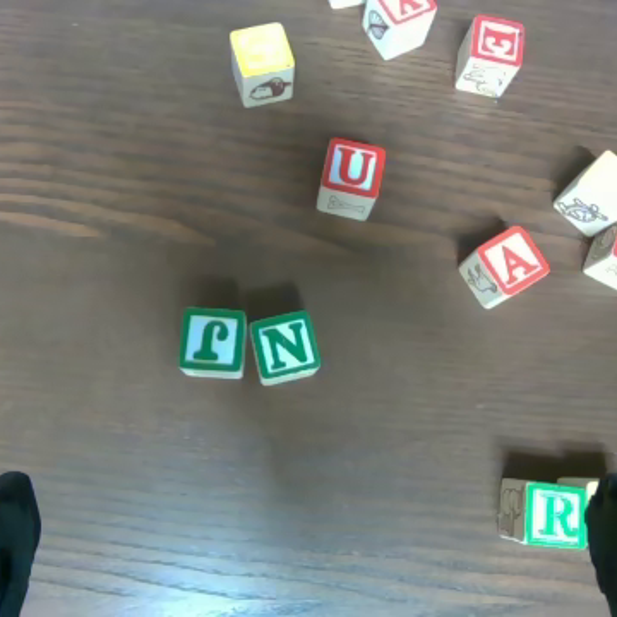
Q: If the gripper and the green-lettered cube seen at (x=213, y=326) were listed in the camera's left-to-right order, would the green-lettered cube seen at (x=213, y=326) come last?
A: No.
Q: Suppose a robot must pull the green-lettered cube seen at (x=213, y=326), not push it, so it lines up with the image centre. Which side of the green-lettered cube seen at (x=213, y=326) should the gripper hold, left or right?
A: Right.
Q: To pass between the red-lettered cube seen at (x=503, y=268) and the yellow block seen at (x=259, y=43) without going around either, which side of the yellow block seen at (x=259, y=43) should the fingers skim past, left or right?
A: Right.
